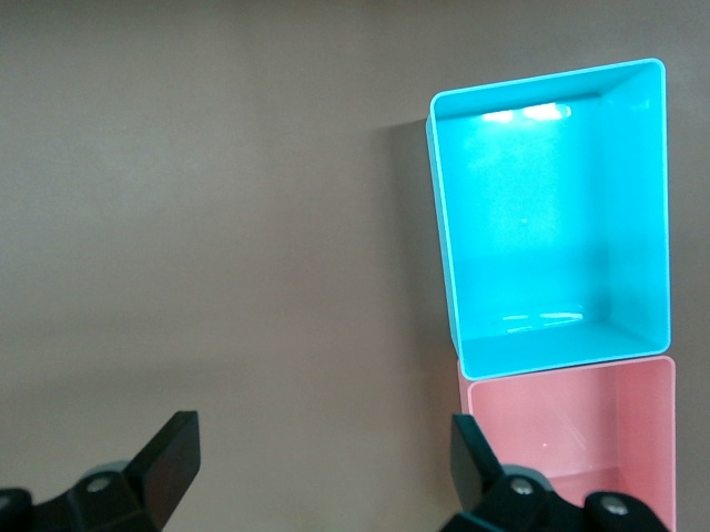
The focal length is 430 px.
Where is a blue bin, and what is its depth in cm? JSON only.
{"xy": [550, 166], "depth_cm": 53.6}
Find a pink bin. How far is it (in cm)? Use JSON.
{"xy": [590, 426], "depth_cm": 58.7}
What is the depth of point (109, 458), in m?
0.61
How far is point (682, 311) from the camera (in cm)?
56.7
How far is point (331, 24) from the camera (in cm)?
50.6
